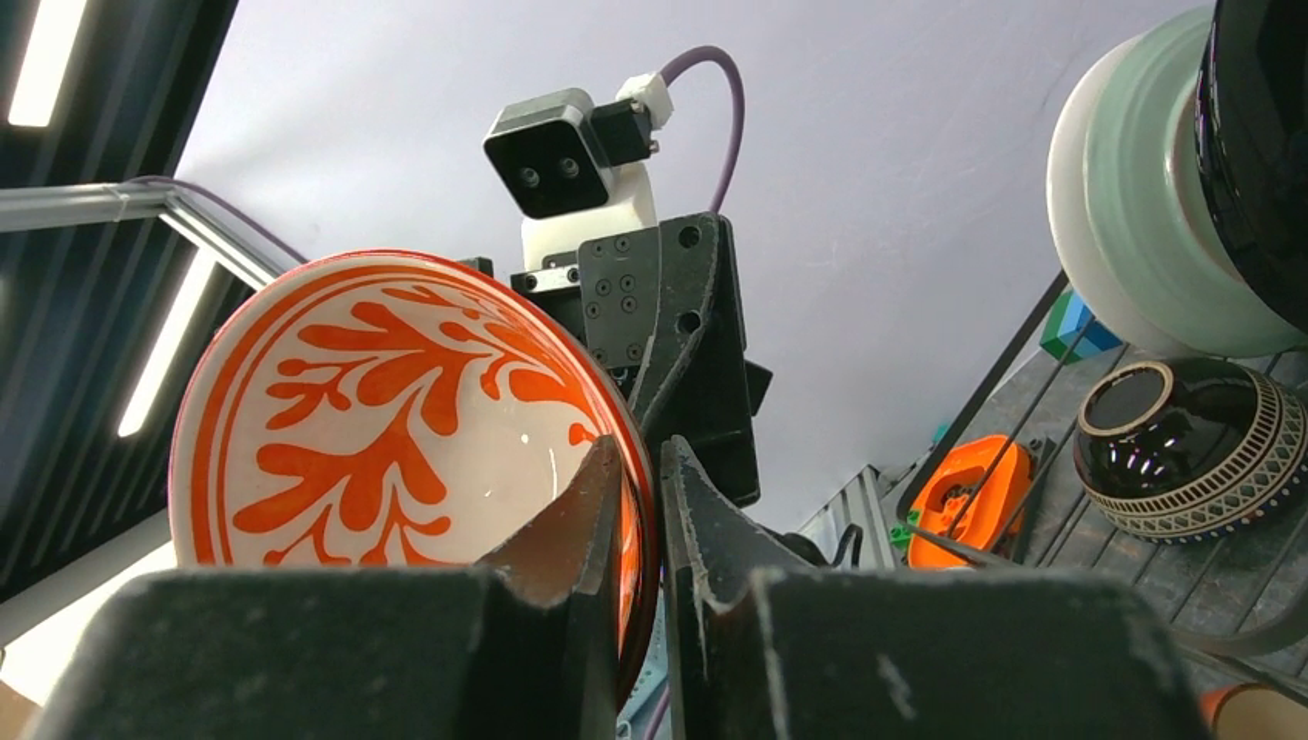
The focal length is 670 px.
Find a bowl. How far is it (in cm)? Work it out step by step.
Location: (1191, 440)
Endpoints: (1183, 360), (1197, 539)
Size in the image = √((1197 − 1183)² + (539 − 360)²) = 180 px
Real size ≈ 9.6 cm
Distance from the camera = focal length × real size ÷ size in the image = 670 × 9.6 ÷ 180 = 35.7 cm
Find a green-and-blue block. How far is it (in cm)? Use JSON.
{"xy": [1060, 335], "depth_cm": 57.3}
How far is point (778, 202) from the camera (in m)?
0.720
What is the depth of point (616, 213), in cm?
27.3
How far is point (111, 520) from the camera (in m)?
3.575
